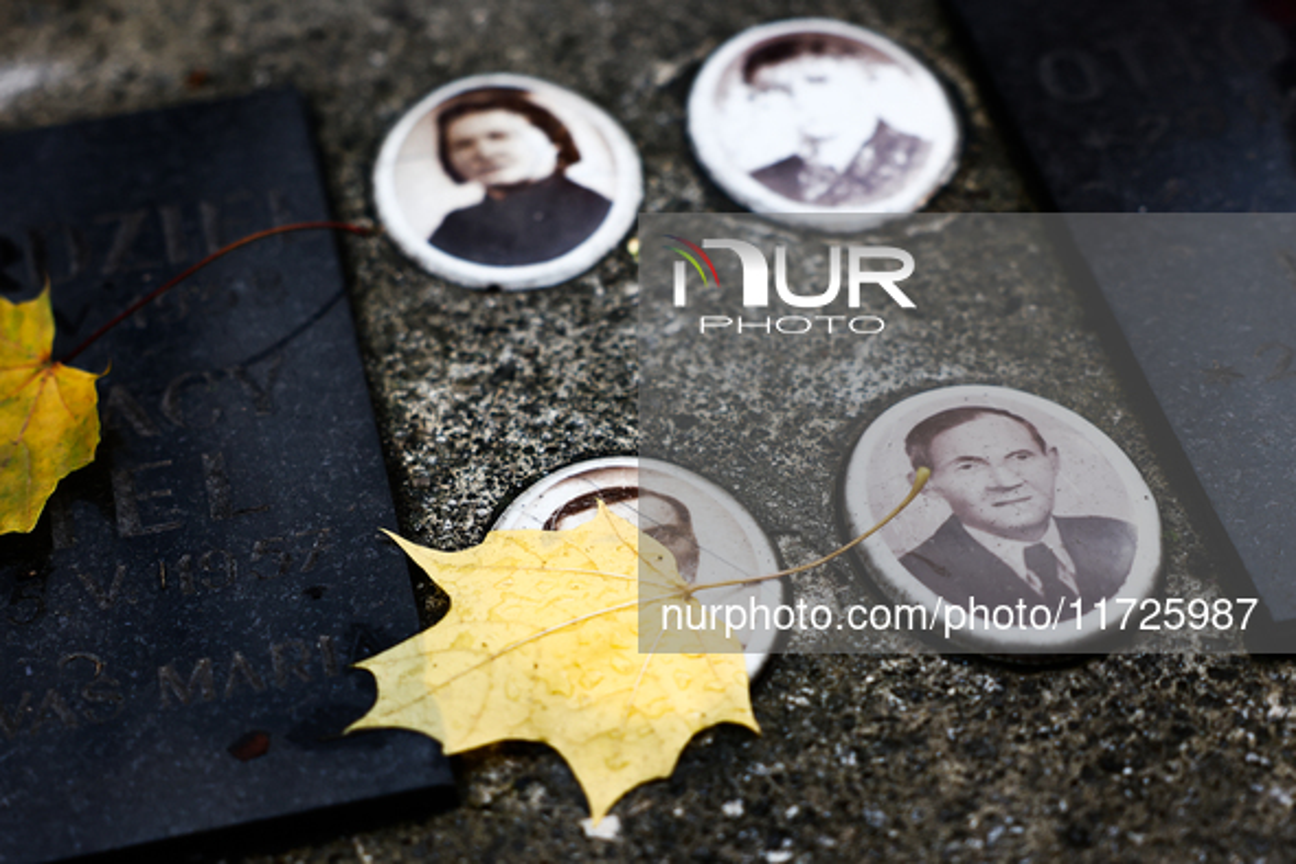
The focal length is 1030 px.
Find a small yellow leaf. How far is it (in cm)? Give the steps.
Pixel: (560, 656)
Endpoints: (367, 661), (744, 683)
Span in the image = sqrt((744 - 367)^2 + (683 - 661)^2) = 378 px
True span: about 8.2 cm
Distance = focal length * true span / span in the image = 1030 * 8.2 / 378 = 22.3 cm
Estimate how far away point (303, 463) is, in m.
0.253
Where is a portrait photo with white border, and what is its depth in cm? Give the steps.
Pixel: (1003, 518)
Endpoints: (851, 450), (1154, 586)
Span in the image = sqrt((1154 - 851)^2 + (586 - 450)^2) = 332 px
True span: about 7.8 cm
Distance = focal length * true span / span in the image = 1030 * 7.8 / 332 = 24.2 cm
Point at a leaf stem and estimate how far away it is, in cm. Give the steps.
Pixel: (205, 264)
Endpoints: (60, 360), (373, 229)
Span in the image = sqrt((373 - 60)^2 + (360 - 229)^2) = 339 px
True span: about 9.7 cm
Distance = focal length * true span / span in the image = 1030 * 9.7 / 339 = 29.5 cm
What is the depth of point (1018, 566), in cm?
23.5
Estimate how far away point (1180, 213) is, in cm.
28.1
